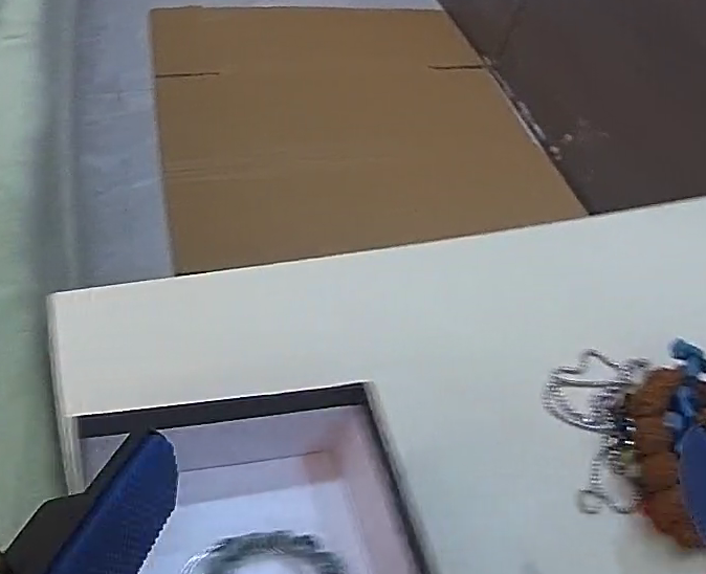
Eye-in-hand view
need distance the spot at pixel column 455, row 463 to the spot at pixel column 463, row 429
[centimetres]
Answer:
1.8 centimetres
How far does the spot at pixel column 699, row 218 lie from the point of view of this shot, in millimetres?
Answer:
415 millimetres
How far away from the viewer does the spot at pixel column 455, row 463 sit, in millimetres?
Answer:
279 millimetres
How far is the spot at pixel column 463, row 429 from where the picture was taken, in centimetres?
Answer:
29.0 centimetres
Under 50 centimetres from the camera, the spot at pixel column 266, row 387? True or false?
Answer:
true
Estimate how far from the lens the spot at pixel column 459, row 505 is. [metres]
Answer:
0.267 metres
